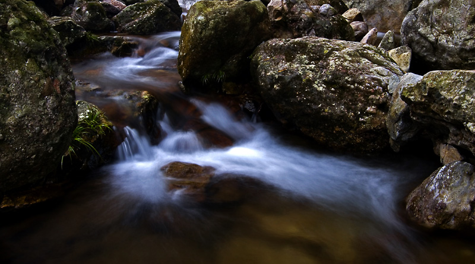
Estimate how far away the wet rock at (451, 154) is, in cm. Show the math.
Endpoints: (439, 157), (463, 157)
Real size ≈ 28.7 cm
Size in pixels = 463 - 439 = 24 px
Focal length ≈ 300 px
Distance = focal length * real size / size in pixels = 300 * 28.7 / 24 = 358.8 cm
